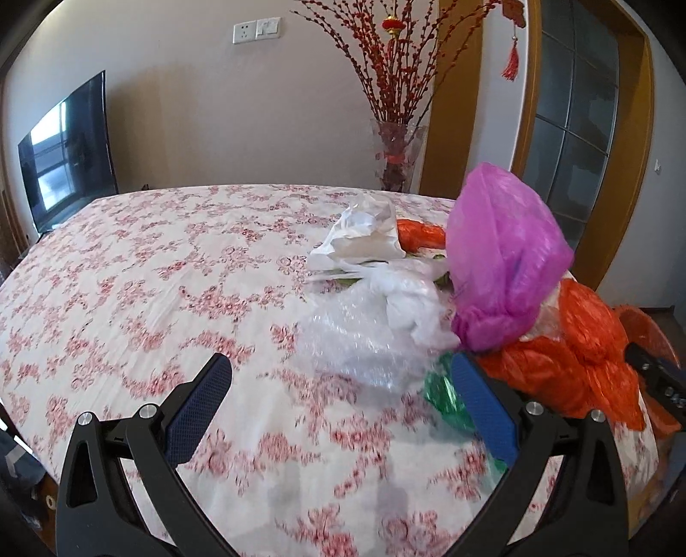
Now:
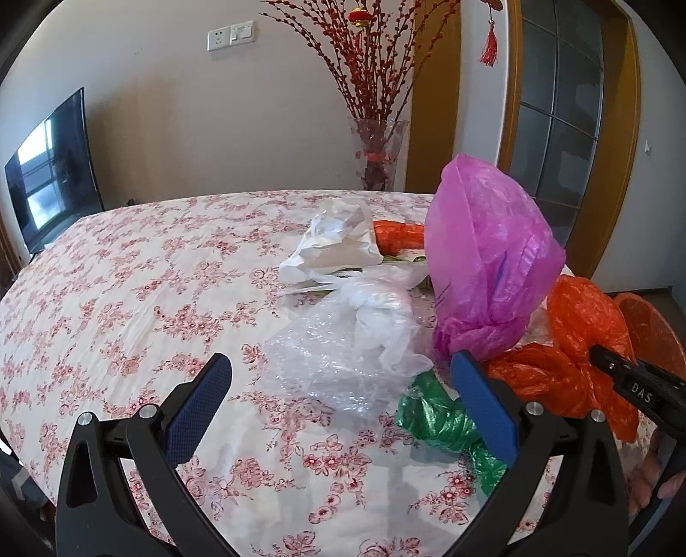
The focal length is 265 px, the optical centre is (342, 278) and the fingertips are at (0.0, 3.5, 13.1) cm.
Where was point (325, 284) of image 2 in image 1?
[352, 272]
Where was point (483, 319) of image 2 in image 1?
[500, 309]
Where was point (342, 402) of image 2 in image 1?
[372, 378]
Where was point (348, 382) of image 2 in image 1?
[381, 358]
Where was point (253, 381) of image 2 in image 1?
[282, 360]
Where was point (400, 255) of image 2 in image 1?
[419, 253]
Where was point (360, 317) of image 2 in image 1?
[392, 300]
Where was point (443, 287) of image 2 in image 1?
[462, 281]
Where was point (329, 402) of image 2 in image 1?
[359, 378]
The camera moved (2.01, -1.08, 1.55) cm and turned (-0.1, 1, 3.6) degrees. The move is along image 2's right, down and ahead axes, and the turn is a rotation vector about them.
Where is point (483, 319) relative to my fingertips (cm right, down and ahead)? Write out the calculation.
Match in image 1: (500, 309)
Lens distortion: too large to triangulate
Depth: about 13.9 cm
Right of the camera: about 8.4 cm
Down from the camera: about 2.4 cm
Offset = (right, down, depth) - fingertips = (8.4, 2.4, 13.9) - (0.0, 3.5, 13.1) = (8.4, -1.1, 0.8) cm
Between the fingers? no
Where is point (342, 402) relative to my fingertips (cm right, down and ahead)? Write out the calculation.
Match in image 1: (372, 378)
Lens distortion: too large to triangulate
Depth: about 14.1 cm
Right of the camera: about 0.0 cm
Down from the camera: about 7.2 cm
Offset = (right, down, depth) - fingertips = (0.0, 7.2, 14.1) - (0.0, 3.5, 13.1) = (0.0, 3.7, 1.0) cm
Between the fingers? no
